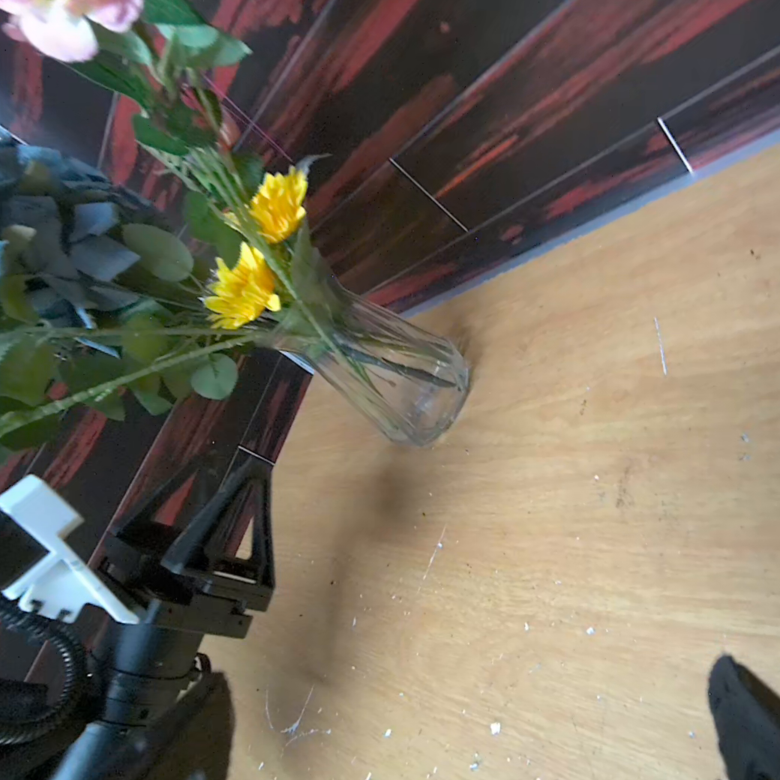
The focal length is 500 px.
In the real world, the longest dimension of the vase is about 18 cm.
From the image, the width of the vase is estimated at 8 cm.
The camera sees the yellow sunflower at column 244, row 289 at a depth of 38 cm.
